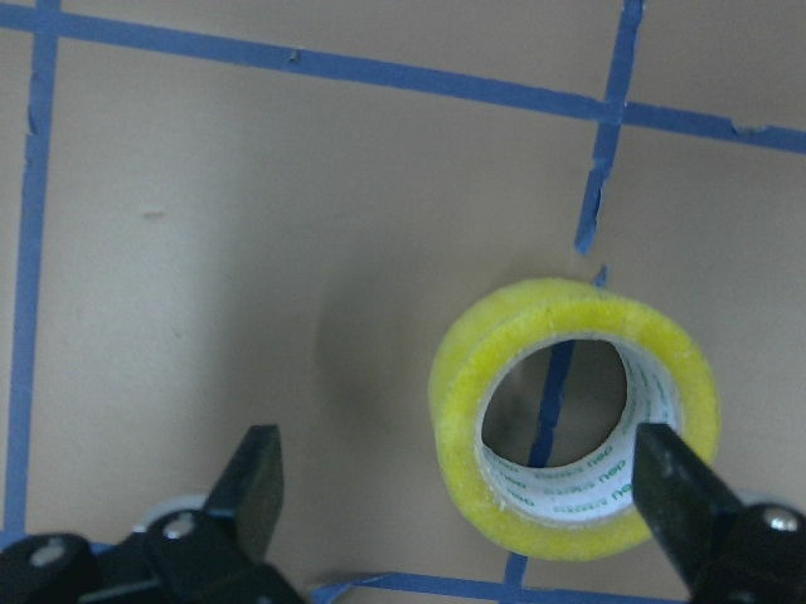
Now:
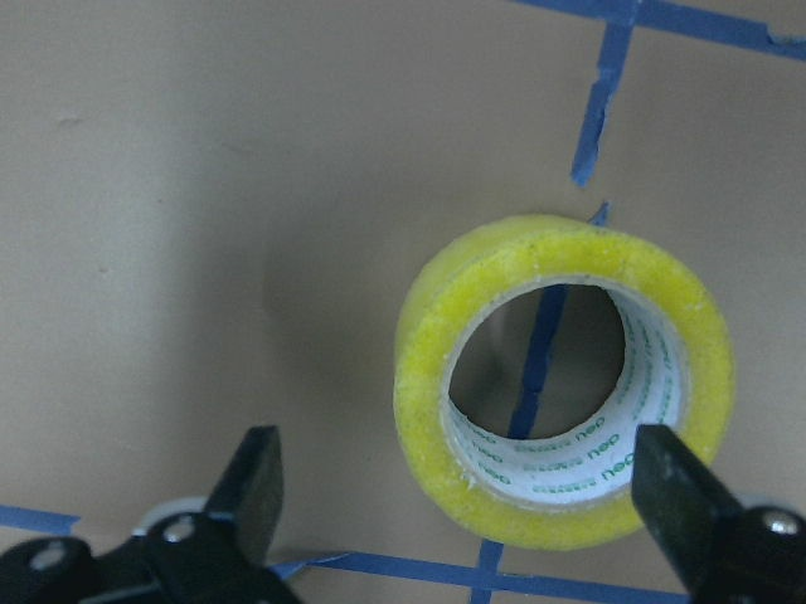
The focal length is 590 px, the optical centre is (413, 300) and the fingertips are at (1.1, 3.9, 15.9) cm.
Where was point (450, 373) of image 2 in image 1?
[483, 414]
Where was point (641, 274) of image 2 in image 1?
[638, 330]
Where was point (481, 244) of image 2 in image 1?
[505, 308]
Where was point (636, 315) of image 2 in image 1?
[635, 360]
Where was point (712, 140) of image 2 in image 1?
[690, 213]
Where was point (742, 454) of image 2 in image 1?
[732, 474]
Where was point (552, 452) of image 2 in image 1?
[567, 477]
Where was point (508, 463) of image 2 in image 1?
[530, 488]
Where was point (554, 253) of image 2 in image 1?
[566, 315]
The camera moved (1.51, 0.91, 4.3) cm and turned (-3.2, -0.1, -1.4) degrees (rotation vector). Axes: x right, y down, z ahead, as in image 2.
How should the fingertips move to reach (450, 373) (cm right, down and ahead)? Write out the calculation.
Match in image 1: (483, 414)
Lens distortion: small
Without the rotation = (483, 414) rotated by (3.2, 0.1, 1.4) degrees = (481, 382)
Parallax in x = 481 − 450 = 31 px
Pixels from centre = 481 − 413 = 68 px
Depth = (focal length × move right − pixels from centre × move ahead) / parallax = (590 × 1.51 − 68 × 4.3) / 31 = (890.9 − 292.4) / 31 = 598.5 / 31 = 19.3 cm
Right of the camera = (x − centre x) × depth / focal length = (450 − 413) × 19.3 / 590 = 1.2 cm
Down from the camera = (y − centre y) × depth / focal length = (373 − 300) × 19.3 / 590 = 2.4 cm
Offset = (right, down, depth) − fingertips = (1.2, 2.4, 19.3) − (1.1, 3.9, 15.9) = (0.1, -1.5, 3.4) cm
Between the fingers? no
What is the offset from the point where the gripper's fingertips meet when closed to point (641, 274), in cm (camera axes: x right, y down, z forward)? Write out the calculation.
Match in image 1: (638, 330)
Lens distortion: small
Without the rotation = (638, 330) rotated by (3.2, 0.1, 1.4) degrees = (638, 303)
Parallax in y = 303 − 274 = 29 px
Pixels from centre = 303 − 300 = 3 px
Depth = (focal length × move down − pixels from centre × move ahead) / parallax = (590 × 0.91 − 3 × 4.3) / 29 = (536.9 − 12.9) / 29 = 524 / 29 = 18.1 cm
Right of the camera = (x − centre x) × depth / focal length = (641 − 413) × 18.1 / 590 = 7.0 cm
Down from the camera = (y − centre y) × depth / focal length = (274 − 300) × 18.1 / 590 = -0.8 cm
Offset = (right, down, depth) − fingertips = (7.0, -0.8, 18.1) − (1.1, 3.9, 15.9) = (5.9, -4.7, 2.2) cm
Between the fingers? no
